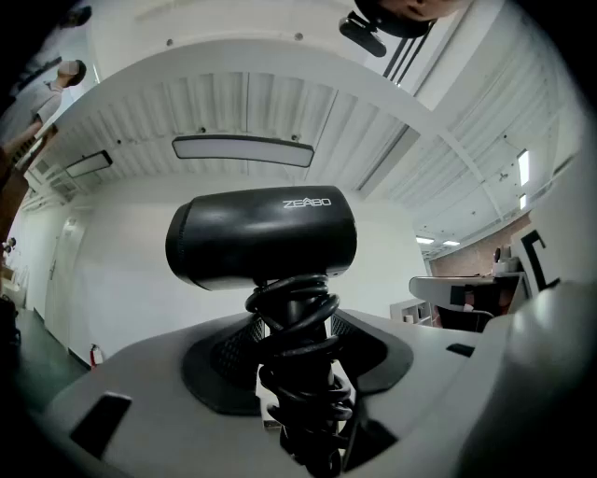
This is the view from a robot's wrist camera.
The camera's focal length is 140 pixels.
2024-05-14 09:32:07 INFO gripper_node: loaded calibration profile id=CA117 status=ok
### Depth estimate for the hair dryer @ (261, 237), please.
approx. 0.085m

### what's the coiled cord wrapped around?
The cord is wrapped around the handle under the black barrel.

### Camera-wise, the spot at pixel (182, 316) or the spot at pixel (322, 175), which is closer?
the spot at pixel (182, 316)

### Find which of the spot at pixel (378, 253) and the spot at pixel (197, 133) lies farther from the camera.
the spot at pixel (378, 253)

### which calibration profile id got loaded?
The loaded calibration profile id is CA117.

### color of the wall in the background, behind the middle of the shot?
white

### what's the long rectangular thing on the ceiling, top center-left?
a ceiling light

